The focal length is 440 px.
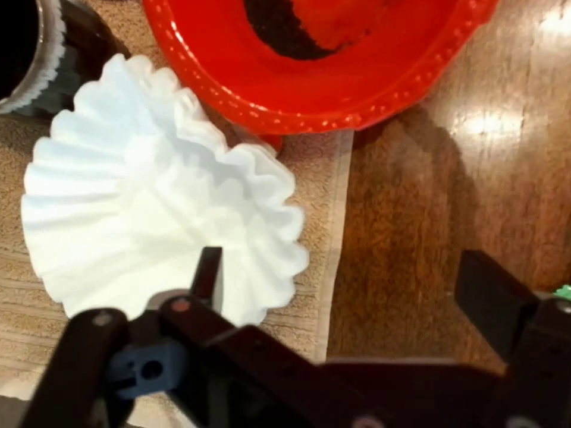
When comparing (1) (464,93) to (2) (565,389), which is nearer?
(2) (565,389)

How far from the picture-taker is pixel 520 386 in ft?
0.265

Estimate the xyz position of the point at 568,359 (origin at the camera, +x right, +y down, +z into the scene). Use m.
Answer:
(0.056, 0.029, 0.091)

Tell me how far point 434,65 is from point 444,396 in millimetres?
133

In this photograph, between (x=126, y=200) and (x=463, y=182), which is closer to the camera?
(x=463, y=182)

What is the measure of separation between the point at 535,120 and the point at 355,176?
0.308 feet

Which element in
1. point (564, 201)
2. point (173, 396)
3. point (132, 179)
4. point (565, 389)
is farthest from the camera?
point (132, 179)

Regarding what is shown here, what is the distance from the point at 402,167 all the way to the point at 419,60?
7.7 cm

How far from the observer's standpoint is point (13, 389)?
0.297 m

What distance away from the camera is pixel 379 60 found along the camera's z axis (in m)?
0.202

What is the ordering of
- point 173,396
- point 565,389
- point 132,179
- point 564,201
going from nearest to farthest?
point 565,389
point 173,396
point 564,201
point 132,179

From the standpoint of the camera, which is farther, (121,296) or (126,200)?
(126,200)

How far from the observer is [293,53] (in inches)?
8.94

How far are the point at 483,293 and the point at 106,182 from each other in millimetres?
212

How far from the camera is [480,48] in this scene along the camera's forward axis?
0.237 m

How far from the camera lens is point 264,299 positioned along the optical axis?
0.218m

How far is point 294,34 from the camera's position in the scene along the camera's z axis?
0.226 m

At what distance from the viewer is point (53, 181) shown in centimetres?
24.2

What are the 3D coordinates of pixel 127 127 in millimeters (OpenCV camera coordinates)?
(-90, -49, 243)

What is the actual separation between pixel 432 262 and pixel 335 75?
11.4 cm

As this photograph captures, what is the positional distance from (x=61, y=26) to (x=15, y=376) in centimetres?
24.2

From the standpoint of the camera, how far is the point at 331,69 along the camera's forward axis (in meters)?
0.219

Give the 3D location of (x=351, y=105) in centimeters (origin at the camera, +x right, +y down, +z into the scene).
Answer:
(2.8, -4.7, 19.1)
